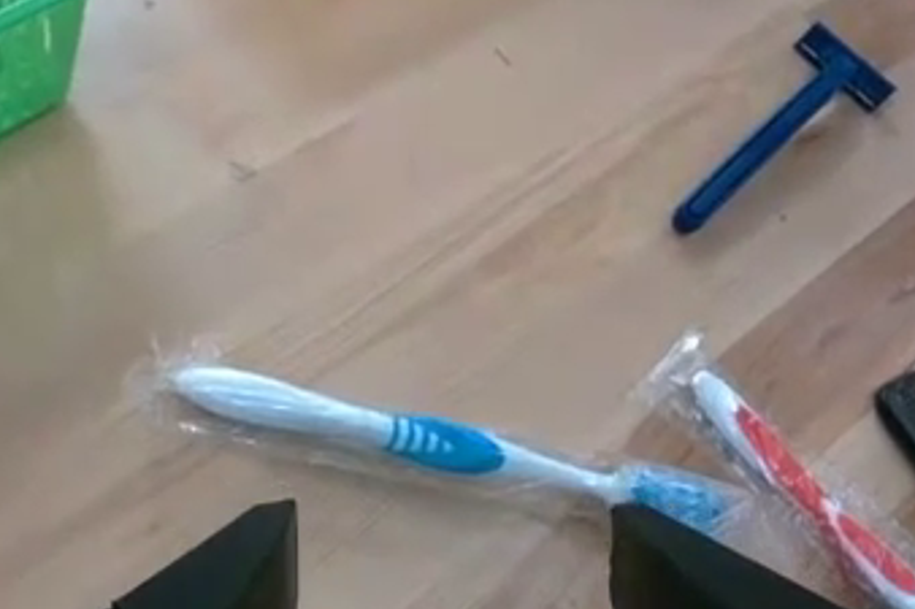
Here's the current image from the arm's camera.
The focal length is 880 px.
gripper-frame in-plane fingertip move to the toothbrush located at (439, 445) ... right by 9 millimeters and down by 40 millimeters
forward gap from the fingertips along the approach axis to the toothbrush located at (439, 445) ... 128 millimeters
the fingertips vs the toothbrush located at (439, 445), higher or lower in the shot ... lower
